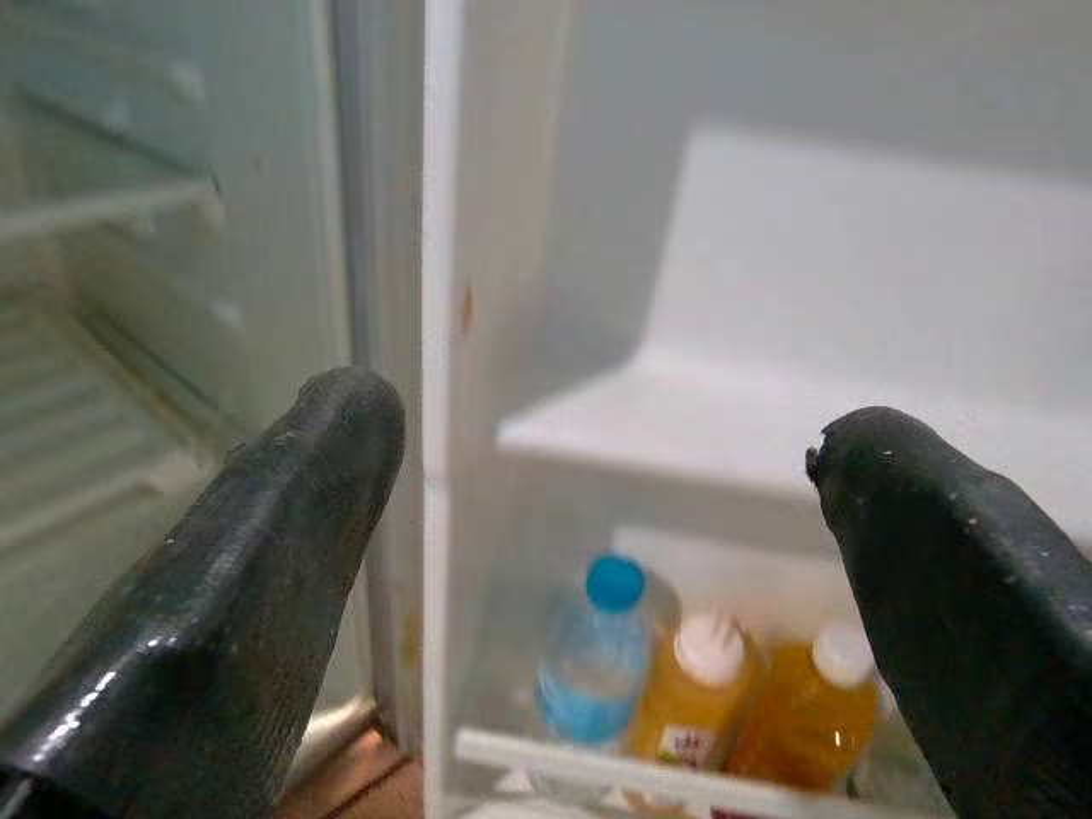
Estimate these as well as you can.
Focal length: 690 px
The breadth of the blue cap is about three centimetres.
